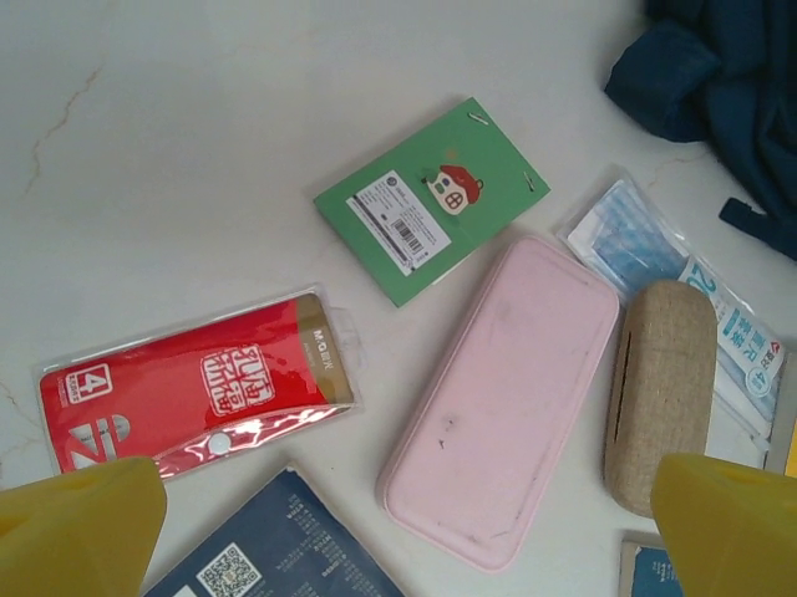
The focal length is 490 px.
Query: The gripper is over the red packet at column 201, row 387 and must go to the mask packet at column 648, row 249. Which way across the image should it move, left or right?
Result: right
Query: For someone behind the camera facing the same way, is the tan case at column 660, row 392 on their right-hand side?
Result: yes
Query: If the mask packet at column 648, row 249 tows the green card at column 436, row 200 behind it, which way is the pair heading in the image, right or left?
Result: right
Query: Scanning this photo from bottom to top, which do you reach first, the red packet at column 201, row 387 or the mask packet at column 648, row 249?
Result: the red packet
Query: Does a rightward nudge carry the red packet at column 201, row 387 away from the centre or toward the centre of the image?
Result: toward the centre
